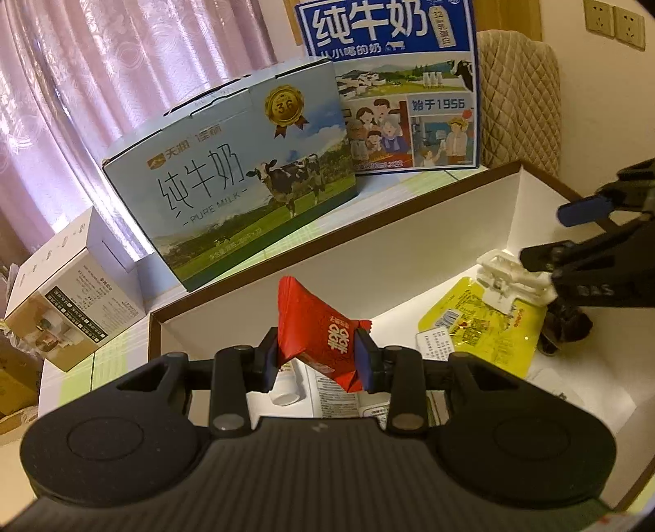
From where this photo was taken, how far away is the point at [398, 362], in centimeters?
Approximately 9.4 centimeters.
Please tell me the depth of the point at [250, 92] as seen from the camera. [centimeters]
Somewhere near 27.6 centimeters.
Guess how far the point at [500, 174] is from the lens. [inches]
I'd estimate 9.0 inches.
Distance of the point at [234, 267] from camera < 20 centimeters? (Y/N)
N
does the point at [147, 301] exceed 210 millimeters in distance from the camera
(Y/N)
Y
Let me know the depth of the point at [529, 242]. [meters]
0.262 meters from the camera.
